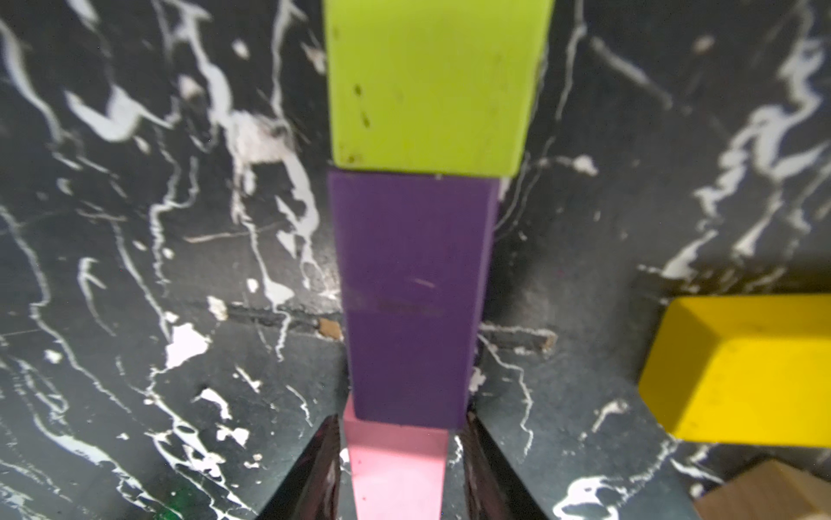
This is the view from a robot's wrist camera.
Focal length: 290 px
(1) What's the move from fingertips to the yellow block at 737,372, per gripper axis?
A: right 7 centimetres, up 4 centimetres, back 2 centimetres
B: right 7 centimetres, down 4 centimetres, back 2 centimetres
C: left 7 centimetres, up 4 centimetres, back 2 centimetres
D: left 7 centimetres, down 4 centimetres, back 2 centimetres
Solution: A
